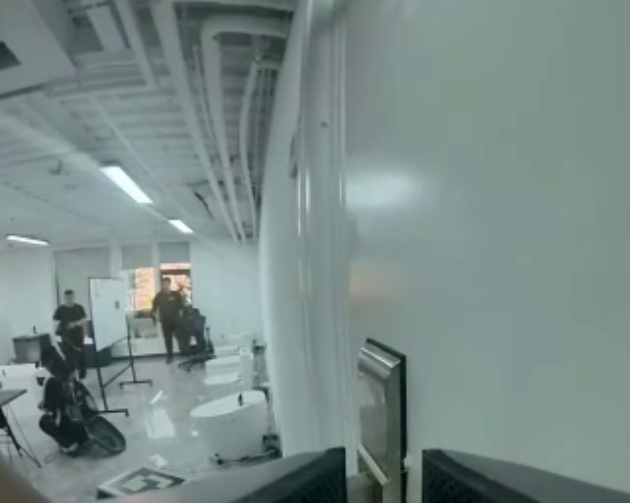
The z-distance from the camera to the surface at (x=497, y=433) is 0.097 metres.
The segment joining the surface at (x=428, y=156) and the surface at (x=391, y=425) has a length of 0.184 metres.
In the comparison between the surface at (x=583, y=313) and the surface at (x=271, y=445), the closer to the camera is the surface at (x=583, y=313).
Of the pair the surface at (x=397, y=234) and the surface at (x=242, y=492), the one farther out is the surface at (x=397, y=234).
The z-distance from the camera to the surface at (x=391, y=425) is 0.185 metres.
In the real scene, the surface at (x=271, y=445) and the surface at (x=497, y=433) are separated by 2.876 metres, point to point.
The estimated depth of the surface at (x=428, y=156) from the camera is 0.164 metres.
